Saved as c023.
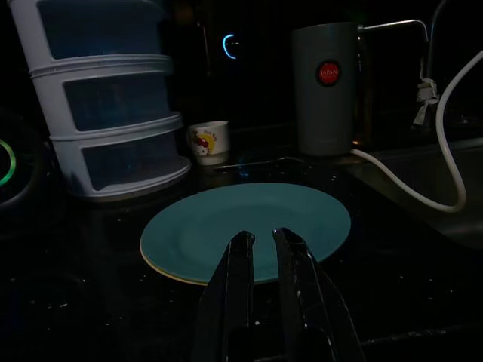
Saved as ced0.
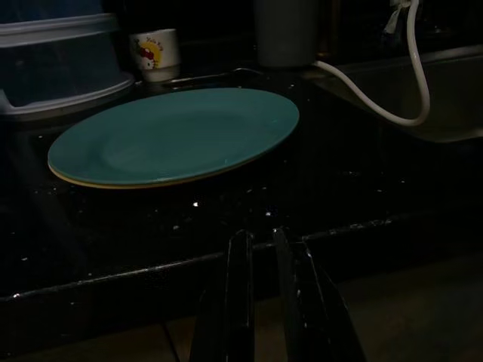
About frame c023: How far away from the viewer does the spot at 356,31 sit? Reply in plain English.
Approximately 54.8 cm.
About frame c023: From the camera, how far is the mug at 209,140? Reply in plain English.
That's 62.2 cm.
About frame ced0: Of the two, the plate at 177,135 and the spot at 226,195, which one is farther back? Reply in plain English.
The plate at 177,135 is the more distant one.
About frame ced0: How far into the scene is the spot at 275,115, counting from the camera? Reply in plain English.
It's about 28.7 cm away.
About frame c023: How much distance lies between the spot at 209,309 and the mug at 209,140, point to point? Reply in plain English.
About 56.2 cm apart.
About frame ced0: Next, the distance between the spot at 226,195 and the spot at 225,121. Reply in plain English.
Approximately 13.4 cm.
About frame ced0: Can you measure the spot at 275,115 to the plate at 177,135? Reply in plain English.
9.8 cm or so.
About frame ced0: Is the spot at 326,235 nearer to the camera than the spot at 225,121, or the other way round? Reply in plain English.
It's the spot at 326,235.
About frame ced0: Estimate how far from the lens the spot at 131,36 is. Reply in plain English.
53.0 cm from the camera.
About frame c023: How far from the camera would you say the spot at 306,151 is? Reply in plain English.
The depth is 62.9 cm.
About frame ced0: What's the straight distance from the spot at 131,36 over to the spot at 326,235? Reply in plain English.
It's about 52.1 cm.
